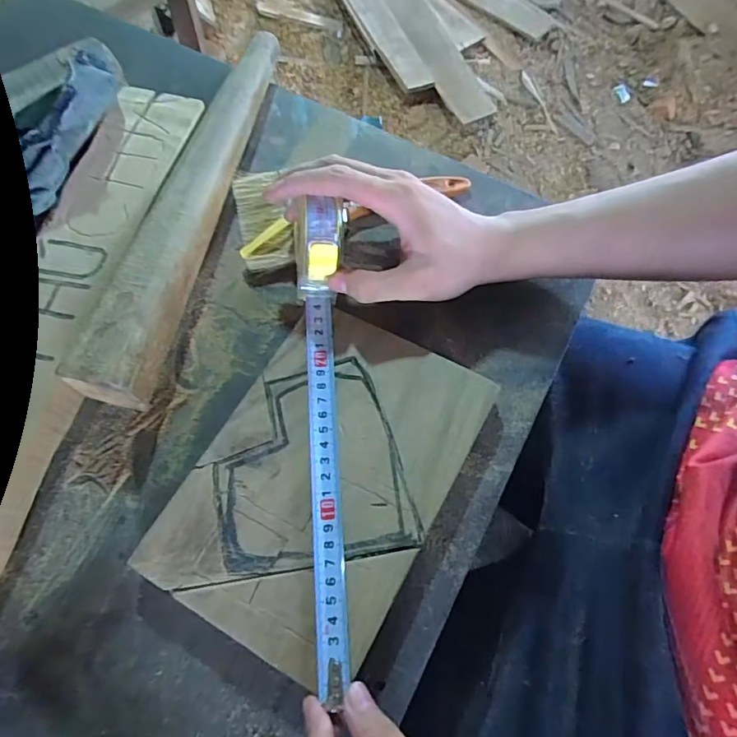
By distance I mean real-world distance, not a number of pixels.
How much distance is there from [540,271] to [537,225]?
3.2 centimetres

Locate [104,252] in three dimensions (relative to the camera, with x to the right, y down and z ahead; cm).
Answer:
(-18.8, -8.3, 35.8)

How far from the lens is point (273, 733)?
27.8 cm

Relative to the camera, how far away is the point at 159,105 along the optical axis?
41.1 cm

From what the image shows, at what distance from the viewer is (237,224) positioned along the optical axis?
0.401 meters

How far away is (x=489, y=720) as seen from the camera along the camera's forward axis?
322 millimetres

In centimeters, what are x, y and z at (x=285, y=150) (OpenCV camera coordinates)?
(-7.3, -19.2, 44.3)

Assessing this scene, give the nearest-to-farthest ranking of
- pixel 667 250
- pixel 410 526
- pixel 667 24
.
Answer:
pixel 410 526, pixel 667 250, pixel 667 24

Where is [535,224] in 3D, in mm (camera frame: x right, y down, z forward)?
(114, -98, 343)

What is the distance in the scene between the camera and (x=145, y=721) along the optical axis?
280 millimetres

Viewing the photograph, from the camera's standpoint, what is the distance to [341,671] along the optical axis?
268 mm

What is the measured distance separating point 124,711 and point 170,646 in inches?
1.48

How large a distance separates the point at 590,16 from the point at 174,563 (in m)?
2.126

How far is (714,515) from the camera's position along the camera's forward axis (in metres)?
0.307

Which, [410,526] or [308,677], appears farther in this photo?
[410,526]

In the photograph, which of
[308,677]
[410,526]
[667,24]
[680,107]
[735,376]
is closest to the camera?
[308,677]

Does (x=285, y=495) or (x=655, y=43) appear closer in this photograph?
(x=285, y=495)

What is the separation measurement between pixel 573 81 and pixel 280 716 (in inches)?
72.97

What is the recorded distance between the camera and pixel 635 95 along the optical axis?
1562 mm

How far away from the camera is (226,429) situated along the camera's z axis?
32.3cm

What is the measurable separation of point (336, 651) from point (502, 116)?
158.9cm

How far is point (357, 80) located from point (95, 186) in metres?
1.454

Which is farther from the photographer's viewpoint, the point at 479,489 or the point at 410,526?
the point at 479,489
